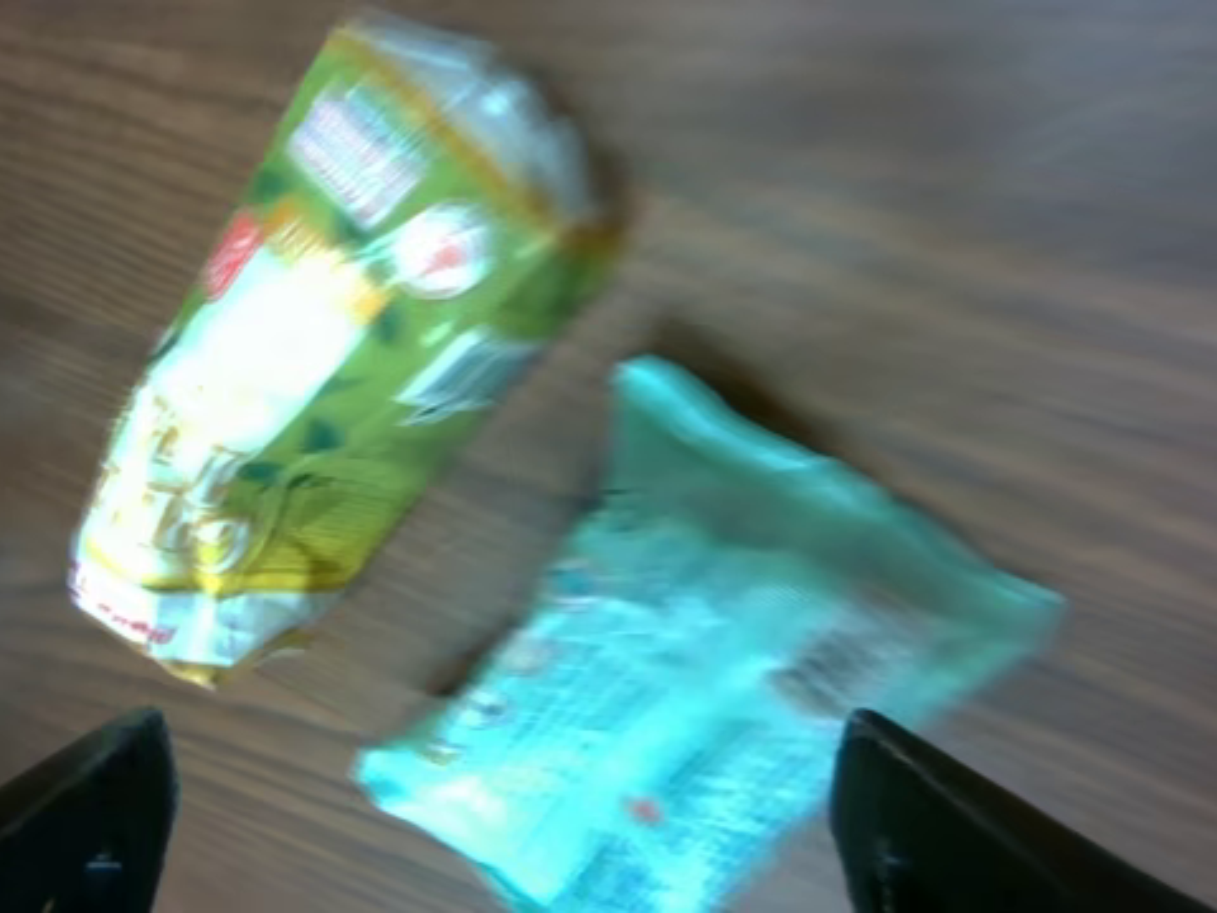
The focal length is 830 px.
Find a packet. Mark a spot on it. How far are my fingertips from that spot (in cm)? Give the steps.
Where the fingertips would meet: pixel (497, 755), depth ≈ 9.5 cm
Packet: pixel (414, 249), depth ≈ 13.3 cm
Forward = object depth - fingertip depth = 13.3 - 9.5 = 3.8 cm
Right of the fingertips ≈ -1.4 cm
Down from the fingertips ≈ -6.8 cm
Total distance = √(forward² + right² + down²) = √(3.8² + (-1.4)² + (-6.8)²) = 7.9 cm
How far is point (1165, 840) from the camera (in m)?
0.156
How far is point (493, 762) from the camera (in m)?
0.179
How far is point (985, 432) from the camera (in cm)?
14.8
